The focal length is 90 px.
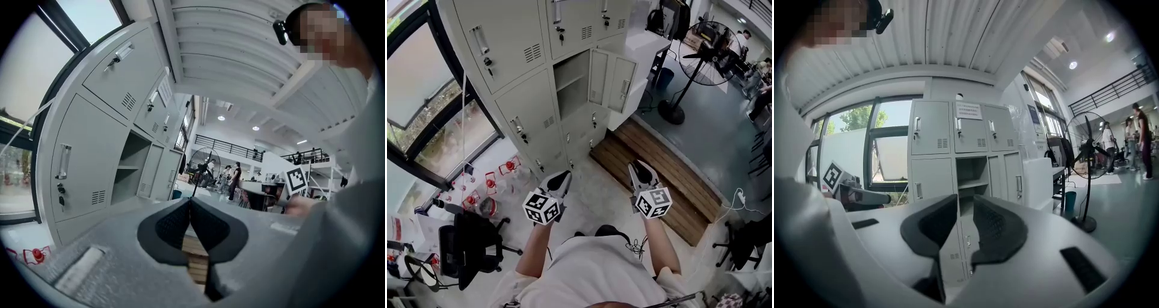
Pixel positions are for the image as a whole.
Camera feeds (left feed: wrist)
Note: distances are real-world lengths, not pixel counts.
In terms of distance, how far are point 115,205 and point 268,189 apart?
69.6 centimetres

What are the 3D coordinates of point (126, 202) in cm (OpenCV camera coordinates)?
(-42.0, 31.7, 46.3)

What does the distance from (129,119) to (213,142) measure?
628.8cm

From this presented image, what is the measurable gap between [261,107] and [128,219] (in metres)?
2.101

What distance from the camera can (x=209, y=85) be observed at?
1.445 meters

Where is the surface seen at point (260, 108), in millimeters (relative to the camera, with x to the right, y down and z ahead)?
(1308, -850, 1393)

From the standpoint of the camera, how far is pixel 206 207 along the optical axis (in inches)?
3.08

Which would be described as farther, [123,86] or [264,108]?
[264,108]

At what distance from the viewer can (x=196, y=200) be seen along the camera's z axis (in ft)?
0.302

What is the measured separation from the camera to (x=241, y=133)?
238.71 inches

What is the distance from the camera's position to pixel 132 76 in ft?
0.944

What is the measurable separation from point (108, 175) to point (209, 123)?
659.2cm

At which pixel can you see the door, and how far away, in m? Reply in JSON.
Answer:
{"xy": [152, 179], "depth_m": 0.630}

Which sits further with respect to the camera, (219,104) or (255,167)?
(255,167)

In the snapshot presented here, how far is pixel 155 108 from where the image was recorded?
1.765 ft

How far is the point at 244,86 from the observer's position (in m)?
1.309

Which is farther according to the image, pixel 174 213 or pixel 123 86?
pixel 123 86

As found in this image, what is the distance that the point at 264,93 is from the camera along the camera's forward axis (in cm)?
124.3
